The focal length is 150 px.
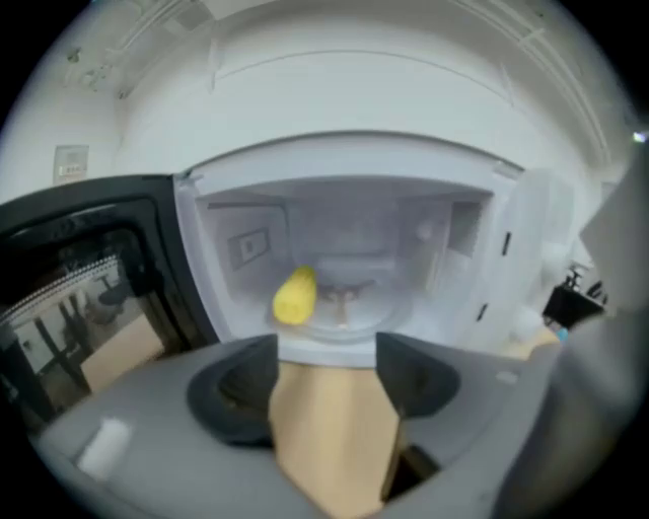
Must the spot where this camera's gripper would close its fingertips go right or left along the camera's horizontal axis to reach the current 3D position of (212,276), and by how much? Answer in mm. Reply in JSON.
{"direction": "left", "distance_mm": 137}

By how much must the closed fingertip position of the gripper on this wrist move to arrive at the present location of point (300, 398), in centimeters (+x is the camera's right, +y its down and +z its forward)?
(-3.7, 11.0, 3.1)

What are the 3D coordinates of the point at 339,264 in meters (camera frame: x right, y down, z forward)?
(0.035, 0.012, 0.390)

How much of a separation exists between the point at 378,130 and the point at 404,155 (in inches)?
0.98

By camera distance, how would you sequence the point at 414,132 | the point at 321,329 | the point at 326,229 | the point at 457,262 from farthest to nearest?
the point at 326,229 > the point at 321,329 > the point at 457,262 > the point at 414,132

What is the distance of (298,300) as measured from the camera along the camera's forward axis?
17.3 centimetres

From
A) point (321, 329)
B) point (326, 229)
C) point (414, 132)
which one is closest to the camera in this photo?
point (414, 132)

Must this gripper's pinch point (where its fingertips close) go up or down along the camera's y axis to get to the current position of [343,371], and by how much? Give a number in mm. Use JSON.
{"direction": "down", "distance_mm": 97}

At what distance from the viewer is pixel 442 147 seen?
0.08 m

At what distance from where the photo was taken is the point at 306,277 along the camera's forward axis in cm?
23.8

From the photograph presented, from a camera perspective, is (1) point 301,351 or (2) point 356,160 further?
(1) point 301,351

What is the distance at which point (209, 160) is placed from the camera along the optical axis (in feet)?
0.33

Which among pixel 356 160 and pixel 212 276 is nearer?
pixel 356 160

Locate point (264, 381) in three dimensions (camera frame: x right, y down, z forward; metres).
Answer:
(-0.035, 0.069, 0.069)

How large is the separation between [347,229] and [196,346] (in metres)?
0.36

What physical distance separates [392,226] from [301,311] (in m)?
0.29

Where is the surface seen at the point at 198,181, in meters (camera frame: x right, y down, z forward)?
(-0.121, -0.074, 0.111)

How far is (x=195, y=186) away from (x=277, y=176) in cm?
9.0

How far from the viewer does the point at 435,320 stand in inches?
6.71

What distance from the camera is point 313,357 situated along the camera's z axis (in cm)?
16.8

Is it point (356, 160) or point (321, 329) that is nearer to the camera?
point (356, 160)

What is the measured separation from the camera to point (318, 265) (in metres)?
0.40

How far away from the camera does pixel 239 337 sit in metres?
0.18

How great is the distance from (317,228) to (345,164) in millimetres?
285

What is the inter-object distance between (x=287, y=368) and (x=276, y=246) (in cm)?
25.7

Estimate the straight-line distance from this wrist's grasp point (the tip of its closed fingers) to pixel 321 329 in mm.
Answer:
90

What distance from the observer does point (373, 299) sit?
0.26m
